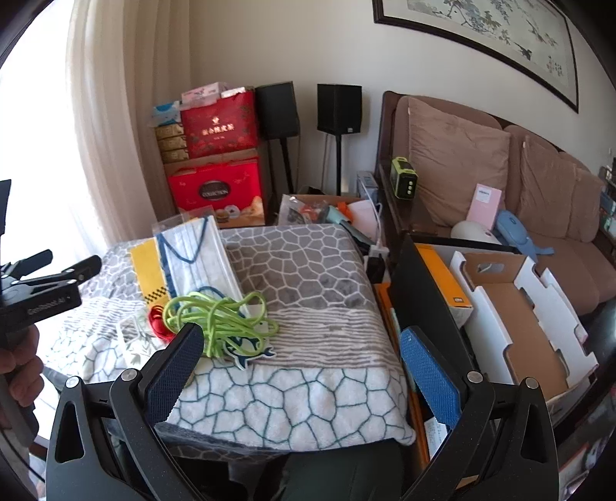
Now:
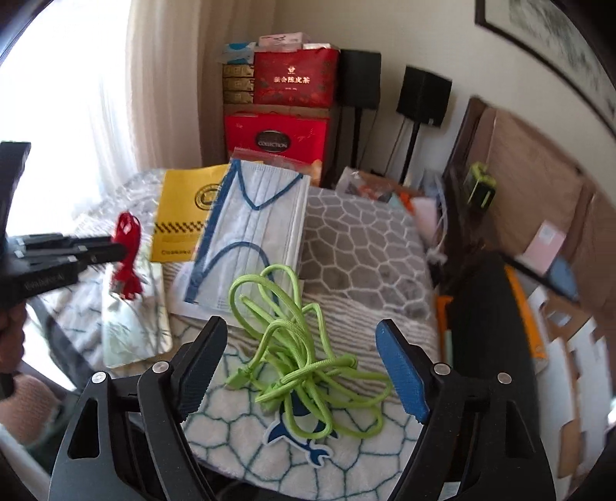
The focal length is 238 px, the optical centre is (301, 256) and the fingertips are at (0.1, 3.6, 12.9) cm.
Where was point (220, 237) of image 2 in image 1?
[182, 293]
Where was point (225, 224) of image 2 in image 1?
[179, 283]
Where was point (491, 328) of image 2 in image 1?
[417, 296]
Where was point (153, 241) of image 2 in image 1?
[146, 305]
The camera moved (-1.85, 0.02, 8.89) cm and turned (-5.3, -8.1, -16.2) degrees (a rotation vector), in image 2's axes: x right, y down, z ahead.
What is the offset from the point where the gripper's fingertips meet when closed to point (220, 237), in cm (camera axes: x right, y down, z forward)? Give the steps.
In image 1: (182, 293)
Lens distortion: too large to triangulate
Depth by eye ≈ 21.8 cm
Right of the camera ≈ -7.8 cm
Down from the camera ≈ -1.8 cm
Offset = (right, down, depth) - fingertips = (-7.8, -1.8, 21.8) - (0.1, 3.6, 12.9) = (-7.9, -5.4, 8.9) cm
If I closed now, would that point be between the fingertips? no
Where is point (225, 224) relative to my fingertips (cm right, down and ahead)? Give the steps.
In image 1: (179, 283)
Lens distortion: too large to triangulate
Depth by eye ≈ 22.5 cm
Right of the camera ≈ -7.5 cm
Down from the camera ≈ -3.2 cm
Offset = (right, down, depth) - fingertips = (-7.5, -3.2, 22.5) - (0.1, 3.6, 12.9) = (-7.6, -6.8, 9.6) cm
If I closed now, would that point be between the fingertips? no
